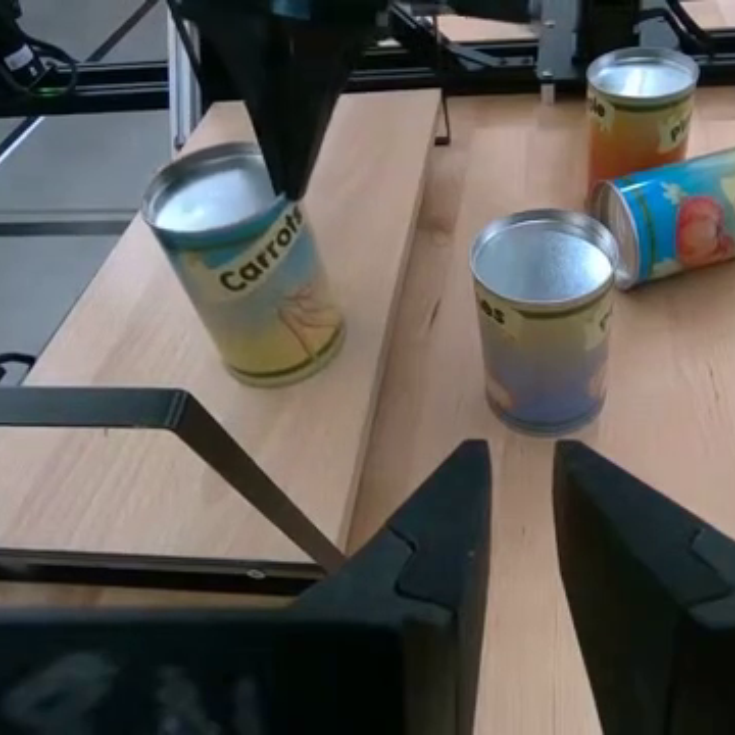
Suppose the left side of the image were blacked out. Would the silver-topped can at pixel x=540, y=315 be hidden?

no

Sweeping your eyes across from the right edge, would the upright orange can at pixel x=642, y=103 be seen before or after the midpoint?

before

